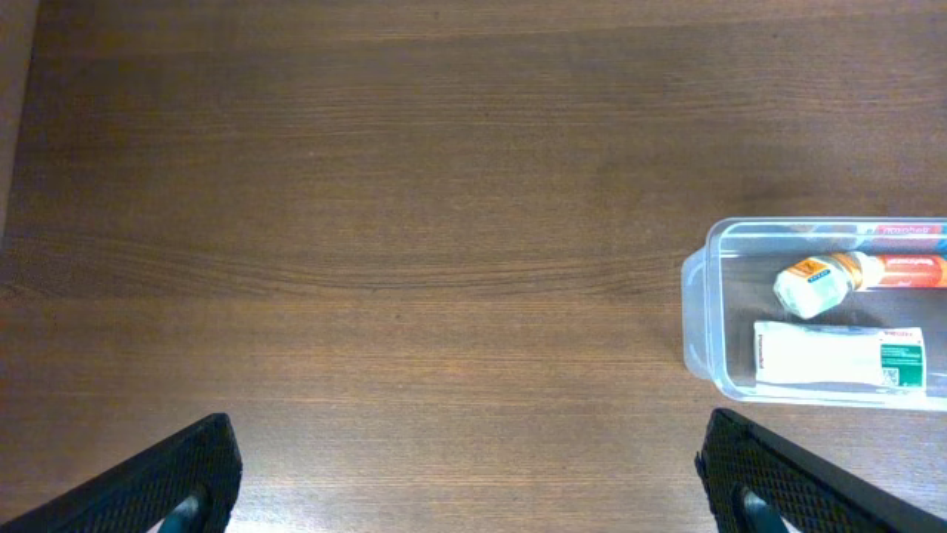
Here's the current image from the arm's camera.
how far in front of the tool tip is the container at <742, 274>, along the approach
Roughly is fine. 13 inches.
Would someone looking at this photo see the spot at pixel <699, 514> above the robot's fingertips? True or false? False.
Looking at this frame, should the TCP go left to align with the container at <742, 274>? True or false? False.
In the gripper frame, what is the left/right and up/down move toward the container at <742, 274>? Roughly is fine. Right by 10 inches, down by 5 inches.
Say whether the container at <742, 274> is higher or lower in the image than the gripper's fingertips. Higher.
